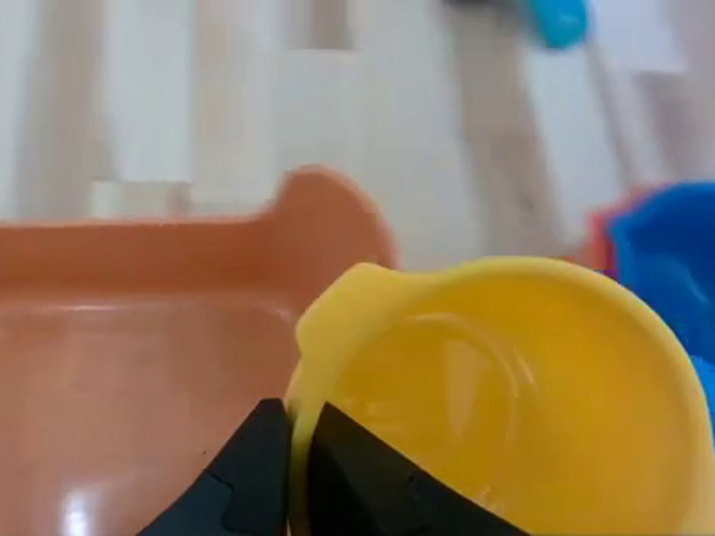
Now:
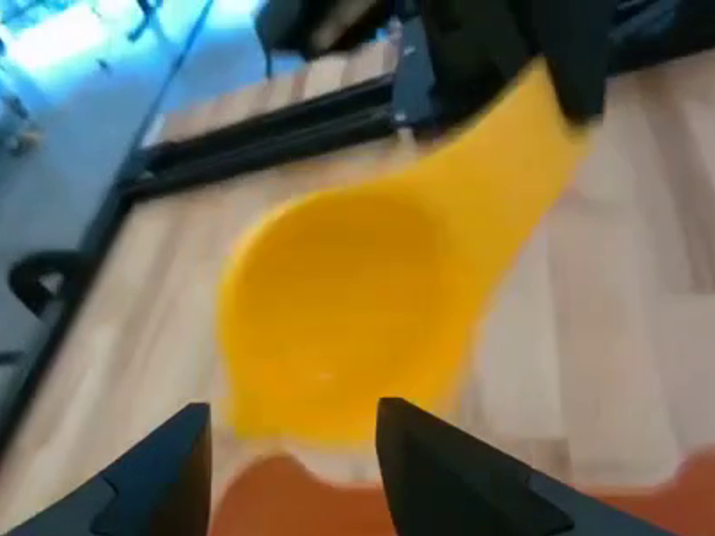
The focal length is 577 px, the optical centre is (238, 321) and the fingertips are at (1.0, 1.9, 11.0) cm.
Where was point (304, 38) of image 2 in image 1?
out of view
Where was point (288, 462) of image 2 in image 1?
out of view
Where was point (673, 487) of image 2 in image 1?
[270, 215]
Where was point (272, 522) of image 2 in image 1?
out of view
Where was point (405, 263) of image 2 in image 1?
out of view
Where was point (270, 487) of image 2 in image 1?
out of view
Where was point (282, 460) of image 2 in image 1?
out of view
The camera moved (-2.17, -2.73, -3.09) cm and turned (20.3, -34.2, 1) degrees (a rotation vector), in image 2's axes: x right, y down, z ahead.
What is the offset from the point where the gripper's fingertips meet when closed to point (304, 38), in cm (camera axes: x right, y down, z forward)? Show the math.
Same point in image 1: out of view, so can't triangulate
Depth: about 23.9 cm
Right of the camera = (x - centre x) * depth / focal length = (304 - 238) * 23.9 / 577 = 2.7 cm
Down from the camera = (y - centre y) * depth / focal length = (38 - 321) * 23.9 / 577 = -11.7 cm
From the fingertips = (right, down, depth) - fingertips = (2.7, -11.7, 23.9) - (1.0, 1.9, 11.0) = (1.7, -13.6, 12.9) cm
Is that point where the fingertips would close? no
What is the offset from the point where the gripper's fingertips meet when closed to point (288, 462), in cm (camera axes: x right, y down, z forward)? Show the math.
Same point in image 1: out of view, so can't triangulate
Depth: about 25.2 cm
Right of the camera = (x - centre x) * depth / focal length = (288 - 238) * 25.2 / 577 = 2.2 cm
Down from the camera = (y - centre y) * depth / focal length = (462 - 321) * 25.2 / 577 = 6.2 cm
From the fingertips = (right, down, depth) - fingertips = (2.2, 6.2, 25.2) - (1.0, 1.9, 11.0) = (1.2, 4.3, 14.2) cm
Is that point where the fingertips would close? no
